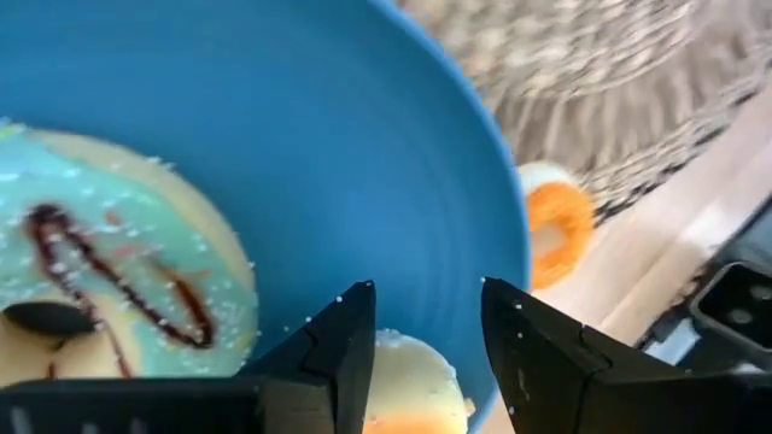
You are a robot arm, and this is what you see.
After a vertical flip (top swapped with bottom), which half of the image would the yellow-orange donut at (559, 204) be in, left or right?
right

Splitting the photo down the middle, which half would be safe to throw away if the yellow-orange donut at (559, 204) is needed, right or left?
left

